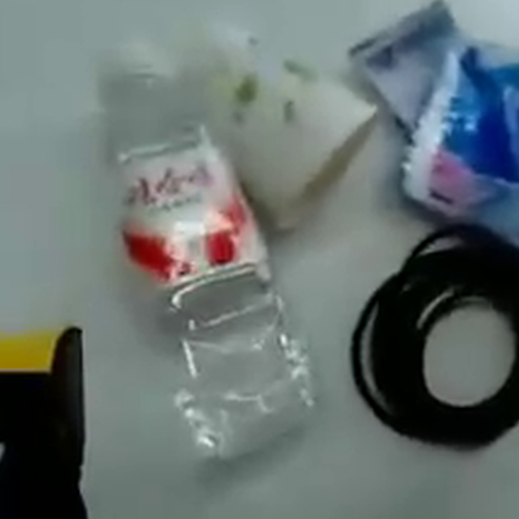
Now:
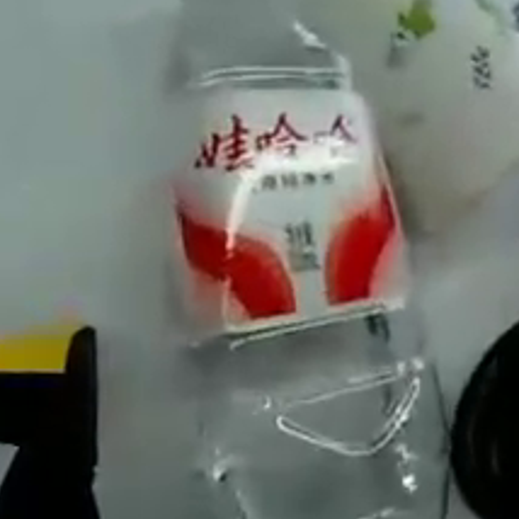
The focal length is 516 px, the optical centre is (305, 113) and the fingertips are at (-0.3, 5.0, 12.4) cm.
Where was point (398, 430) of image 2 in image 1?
[292, 362]
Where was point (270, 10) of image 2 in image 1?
[156, 104]
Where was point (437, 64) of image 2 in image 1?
[263, 117]
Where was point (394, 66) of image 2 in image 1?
[239, 123]
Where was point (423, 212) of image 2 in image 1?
[275, 215]
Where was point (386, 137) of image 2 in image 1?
[240, 170]
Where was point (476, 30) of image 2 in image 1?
[285, 88]
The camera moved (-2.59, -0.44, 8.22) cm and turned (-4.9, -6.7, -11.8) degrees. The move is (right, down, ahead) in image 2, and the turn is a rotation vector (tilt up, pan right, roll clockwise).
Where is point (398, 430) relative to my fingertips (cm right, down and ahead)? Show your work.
Same point in image 1: (292, 362)
Lens distortion: too large to triangulate
Depth by eye ≈ 13.9 cm
Right of the camera ≈ 3.0 cm
Down from the camera ≈ 10.0 cm
From the fingertips = (right, down, depth) - fingertips = (3.0, 10.0, 13.9) - (-0.3, 5.0, 12.4) = (3.3, 5.0, 1.5) cm
Between the fingers? no
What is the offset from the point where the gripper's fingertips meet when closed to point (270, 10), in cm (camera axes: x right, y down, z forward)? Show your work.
Same point in image 1: (156, 104)
Lens distortion: too large to triangulate
Depth by eye ≈ 13.6 cm
Right of the camera = (x - centre x) × depth / focal length = (270 - 305) × 13.6 / 516 = -0.9 cm
Down from the camera = (y - centre y) × depth / focal length = (10 - 113) × 13.6 / 516 = -2.7 cm
From the fingertips = (right, down, depth) - fingertips = (-0.9, -2.7, 13.6) - (-0.3, 5.0, 12.4) = (-0.6, -7.7, 1.2) cm
Between the fingers? no
